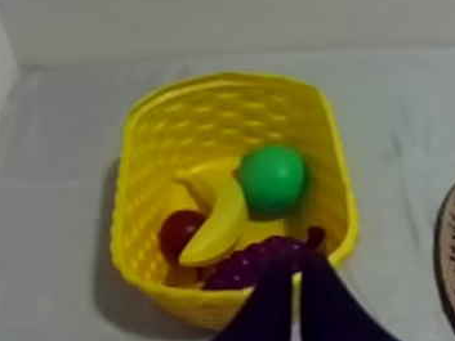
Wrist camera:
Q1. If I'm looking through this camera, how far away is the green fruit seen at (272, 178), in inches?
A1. Approx. 17.7 inches.

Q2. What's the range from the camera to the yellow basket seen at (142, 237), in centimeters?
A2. Approx. 40.2 centimeters.

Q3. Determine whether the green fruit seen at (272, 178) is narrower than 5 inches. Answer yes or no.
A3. Yes.

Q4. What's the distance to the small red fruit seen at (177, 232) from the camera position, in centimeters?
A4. Approx. 42.6 centimeters.

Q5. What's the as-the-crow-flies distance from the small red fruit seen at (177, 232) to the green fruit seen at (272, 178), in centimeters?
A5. Approx. 9.8 centimeters.

